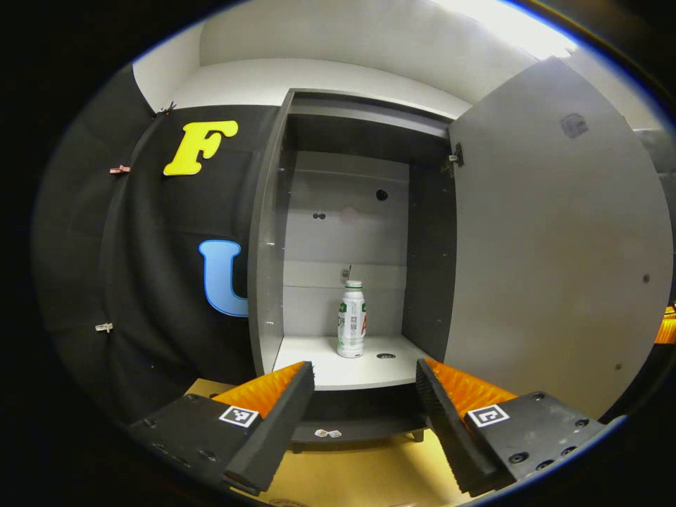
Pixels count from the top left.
What is the depth value of the surface at column 322, row 303 in mm? Format: JSON
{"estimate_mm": 621}
Depth to the cabinet shelf located at column 344, row 370, please. Answer in mm. Format: JSON
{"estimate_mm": 418}
What's the z-distance of the surface at column 297, row 239 from the camera in mm? Format: JSON
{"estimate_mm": 621}
